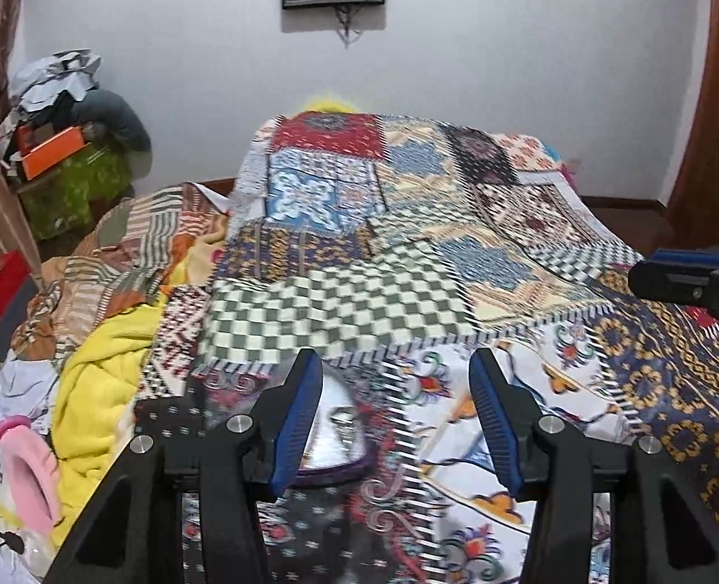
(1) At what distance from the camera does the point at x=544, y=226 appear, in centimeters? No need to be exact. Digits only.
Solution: 58
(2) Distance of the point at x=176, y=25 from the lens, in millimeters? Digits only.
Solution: 980
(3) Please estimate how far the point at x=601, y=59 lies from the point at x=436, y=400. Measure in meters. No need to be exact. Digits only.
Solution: 1.82
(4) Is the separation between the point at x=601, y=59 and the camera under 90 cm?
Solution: no
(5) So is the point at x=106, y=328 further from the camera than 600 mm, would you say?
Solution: no
